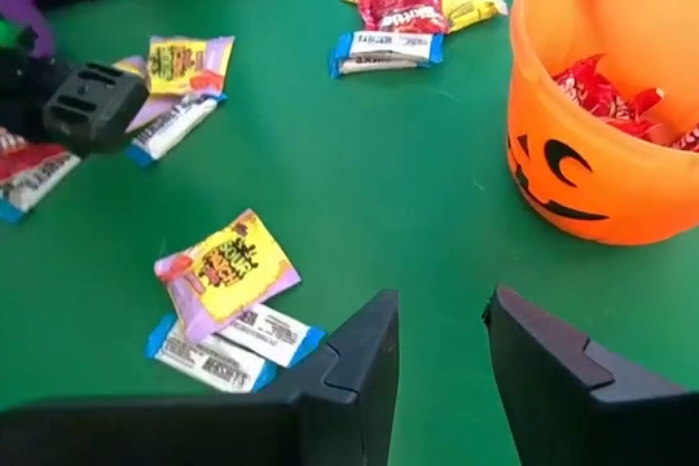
To centre the white-blue bar by trimming the frame, which side should I trim, left or right?
Answer:
Right.
Rejecting the object shown higher in the frame, which of the yellow packet at (x=225, y=269) or the white-blue bar would be chosen?
Answer:
The white-blue bar.
Which gripper side, right or left, should face away from the white-blue bar for a sideways push, as the camera sees it?
Answer:
Right.
If the photo is trimmed a little at a time from the top, which of the yellow packet at (x=225, y=269) or the white-blue bar gets cut off first?
Answer:
The yellow packet.
Quick one, camera's view: which side of the yellow packet at (x=225, y=269) is farther from the gripper, left or right?
Answer:
Left.
